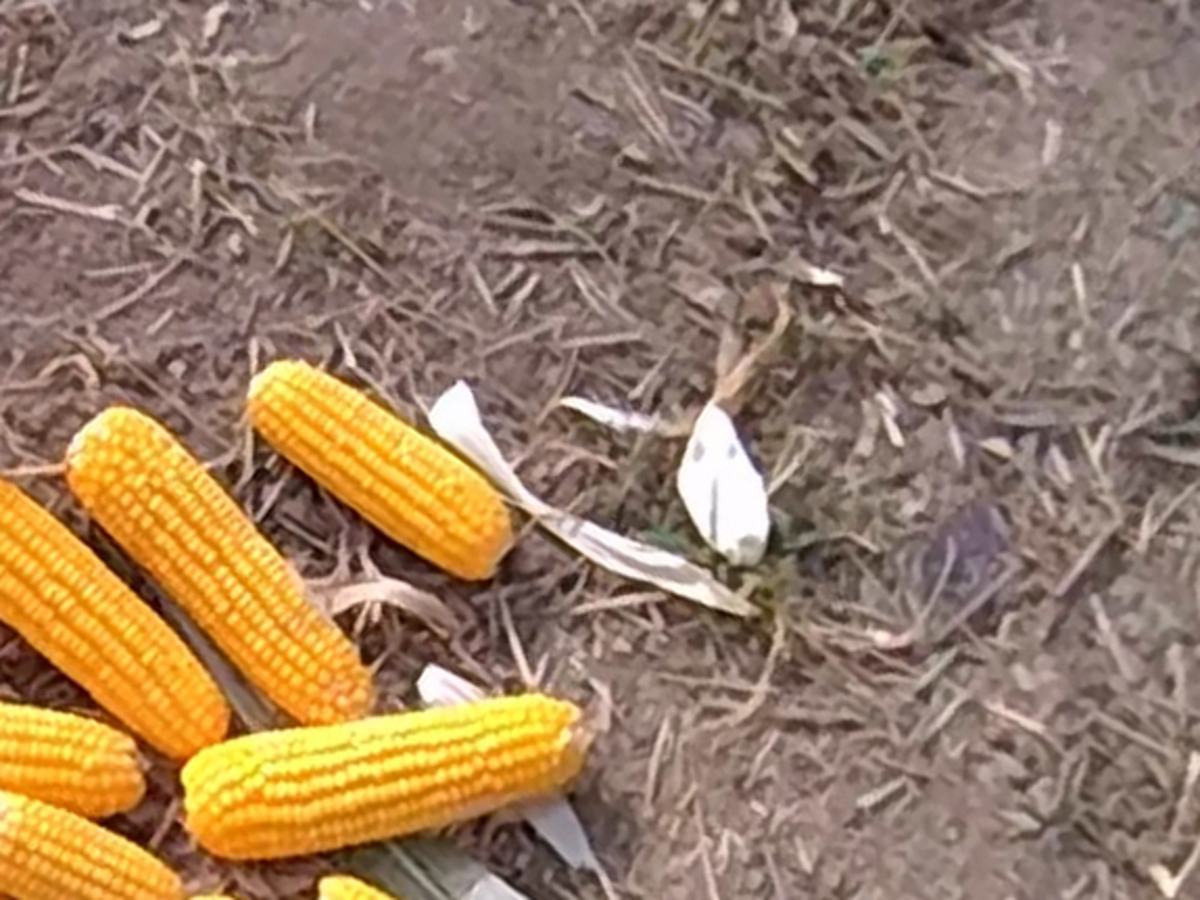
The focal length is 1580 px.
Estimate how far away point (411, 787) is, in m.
0.723
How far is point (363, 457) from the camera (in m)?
0.794
